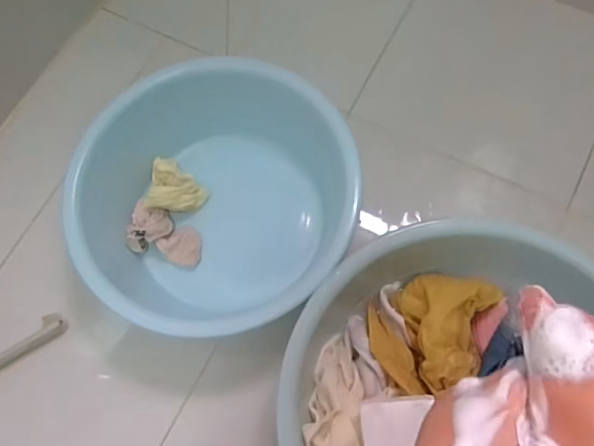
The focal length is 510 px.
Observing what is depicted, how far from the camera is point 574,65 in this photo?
0.690m

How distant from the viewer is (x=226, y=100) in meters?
0.608

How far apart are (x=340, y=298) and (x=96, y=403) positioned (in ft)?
1.350

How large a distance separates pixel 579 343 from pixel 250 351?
411mm

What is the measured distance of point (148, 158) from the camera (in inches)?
24.86

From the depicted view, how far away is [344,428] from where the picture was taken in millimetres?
460

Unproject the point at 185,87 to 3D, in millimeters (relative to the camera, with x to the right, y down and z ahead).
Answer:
(-128, -155, 580)

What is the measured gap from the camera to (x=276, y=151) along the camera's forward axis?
64.3 centimetres

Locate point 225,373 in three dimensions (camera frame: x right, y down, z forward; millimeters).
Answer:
(-85, 178, 602)

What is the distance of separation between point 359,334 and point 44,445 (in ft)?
1.520

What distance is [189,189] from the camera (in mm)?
629

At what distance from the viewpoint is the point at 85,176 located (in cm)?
56.6

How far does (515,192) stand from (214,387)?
441 mm

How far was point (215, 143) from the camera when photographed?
64.7 cm

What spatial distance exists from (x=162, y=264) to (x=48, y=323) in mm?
149

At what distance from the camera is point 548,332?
27.0 cm

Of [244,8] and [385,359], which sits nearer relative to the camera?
[385,359]

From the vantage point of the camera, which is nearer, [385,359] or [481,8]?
[385,359]

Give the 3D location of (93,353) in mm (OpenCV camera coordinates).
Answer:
(-276, 178, 691)

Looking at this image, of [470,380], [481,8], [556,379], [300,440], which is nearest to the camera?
[556,379]

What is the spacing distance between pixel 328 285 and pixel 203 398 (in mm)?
228

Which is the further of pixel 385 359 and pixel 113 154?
pixel 113 154

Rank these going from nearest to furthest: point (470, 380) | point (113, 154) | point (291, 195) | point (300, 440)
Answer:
1. point (470, 380)
2. point (300, 440)
3. point (113, 154)
4. point (291, 195)
